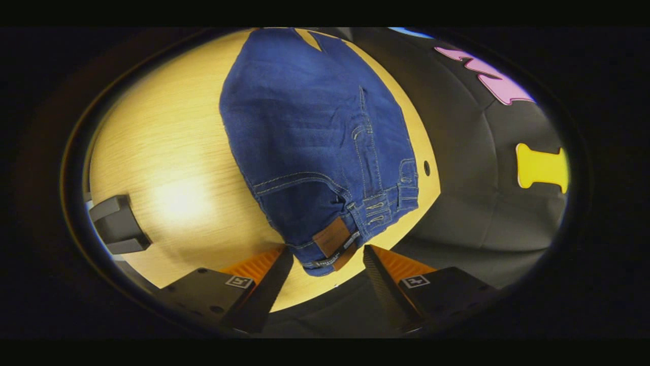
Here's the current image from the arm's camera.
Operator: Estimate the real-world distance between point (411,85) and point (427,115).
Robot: Straight line: 126 millimetres.
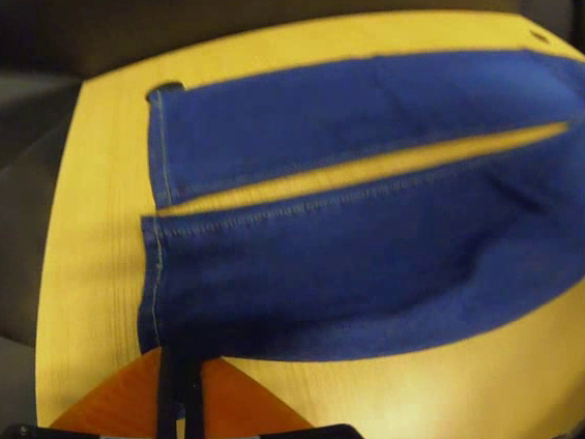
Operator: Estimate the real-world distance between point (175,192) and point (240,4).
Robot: Straight line: 362 millimetres.
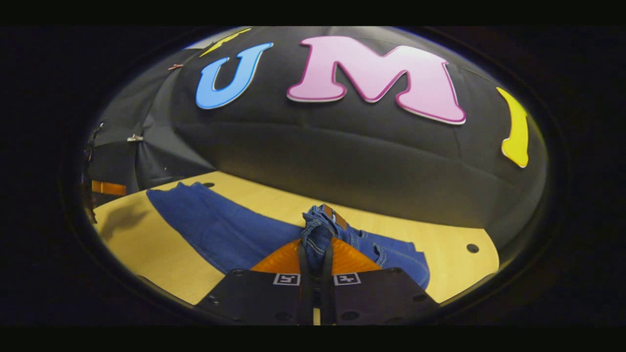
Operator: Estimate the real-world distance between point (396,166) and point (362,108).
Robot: Straight line: 175 millimetres.
